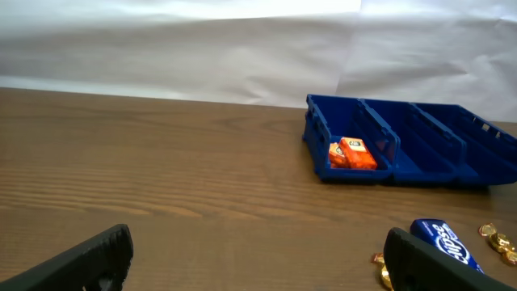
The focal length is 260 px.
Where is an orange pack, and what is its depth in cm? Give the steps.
Position in the image: (359, 158)
Edges: (346, 137), (365, 168)
Span in the image = sqrt((365 - 346)**2 + (168 - 137)**2) = 36 px
Real span ~ 5.6 cm
Distance = focal length * real span / span in the image = 260 * 5.6 / 36 = 40.4 cm
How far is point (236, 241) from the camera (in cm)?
29.4
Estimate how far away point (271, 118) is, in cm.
56.6
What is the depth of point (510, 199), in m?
0.396
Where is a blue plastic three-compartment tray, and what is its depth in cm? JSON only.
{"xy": [435, 145], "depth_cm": 41.2}
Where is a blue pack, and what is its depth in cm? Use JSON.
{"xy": [431, 230], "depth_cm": 29.0}
